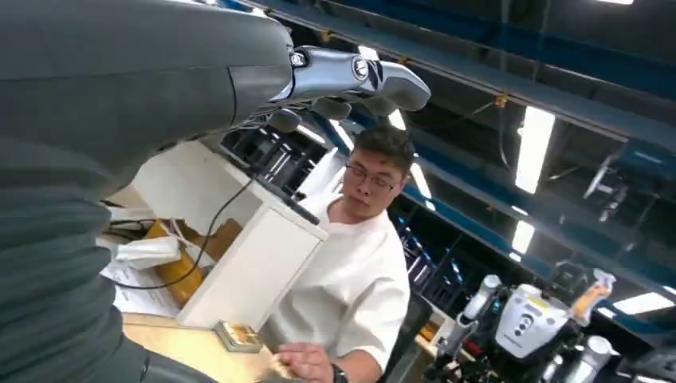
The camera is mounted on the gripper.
Input: Need depth of the spot at (597,355) from the camera.
Options: 10.58m | 3.07m | 1.65m | 5.70m
Output: 1.65m
Input: What is the depth value of the spot at (482,309)?
Options: 3.48m | 1.98m | 1.13m
Output: 1.98m
